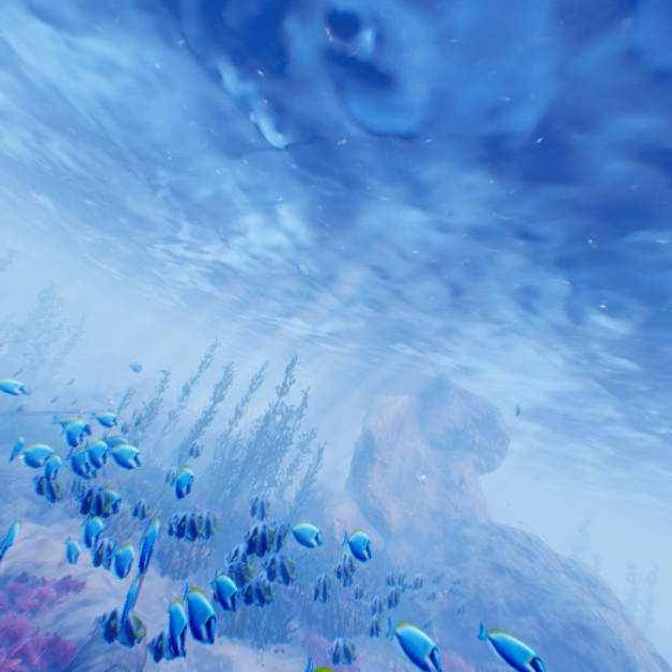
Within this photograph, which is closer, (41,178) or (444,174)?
(444,174)

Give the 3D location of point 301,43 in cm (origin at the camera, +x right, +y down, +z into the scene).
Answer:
(-72, -614, 720)

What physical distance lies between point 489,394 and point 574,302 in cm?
1315

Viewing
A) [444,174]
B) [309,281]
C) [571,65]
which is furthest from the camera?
[309,281]

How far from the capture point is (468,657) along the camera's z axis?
1200cm

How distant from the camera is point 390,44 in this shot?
258 inches

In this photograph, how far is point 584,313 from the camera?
11.4 meters

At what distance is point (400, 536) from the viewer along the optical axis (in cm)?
1834

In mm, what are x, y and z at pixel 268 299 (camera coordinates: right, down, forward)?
(-4667, -2513, 23678)

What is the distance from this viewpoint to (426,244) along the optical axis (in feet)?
37.6

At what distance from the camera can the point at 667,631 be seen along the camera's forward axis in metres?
32.1

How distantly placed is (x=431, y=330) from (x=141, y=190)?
1575 cm

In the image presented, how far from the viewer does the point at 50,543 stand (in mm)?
8837

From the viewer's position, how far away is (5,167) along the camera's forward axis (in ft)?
68.6

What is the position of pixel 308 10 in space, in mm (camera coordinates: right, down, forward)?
(-535, -6261, 6598)

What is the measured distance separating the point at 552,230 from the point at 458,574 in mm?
13967

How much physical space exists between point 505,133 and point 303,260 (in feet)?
33.8

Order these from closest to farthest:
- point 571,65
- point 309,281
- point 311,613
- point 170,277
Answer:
point 571,65 → point 311,613 → point 309,281 → point 170,277

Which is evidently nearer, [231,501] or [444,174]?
[444,174]

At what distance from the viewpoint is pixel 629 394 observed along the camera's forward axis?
50.0ft

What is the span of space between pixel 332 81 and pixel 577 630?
698 inches

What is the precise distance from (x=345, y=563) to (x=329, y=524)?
10.5 m

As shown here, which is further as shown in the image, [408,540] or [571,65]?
[408,540]
